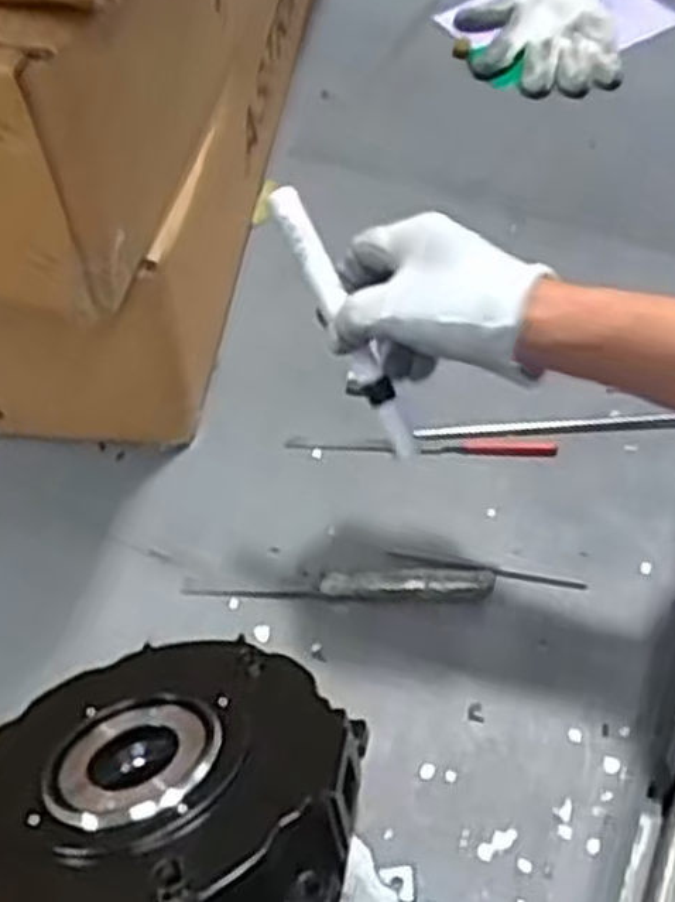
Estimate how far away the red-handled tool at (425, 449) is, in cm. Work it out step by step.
Edge pixels: (284, 447), (558, 447)
Physical size across the view ≈ 17.9 cm
Size in pixels = 558 - 284 = 274 px
Focal length ≈ 1060 px
Depth = focal length · physical size / size in pixels = 1060 · 17.9 / 274 = 69.2 cm
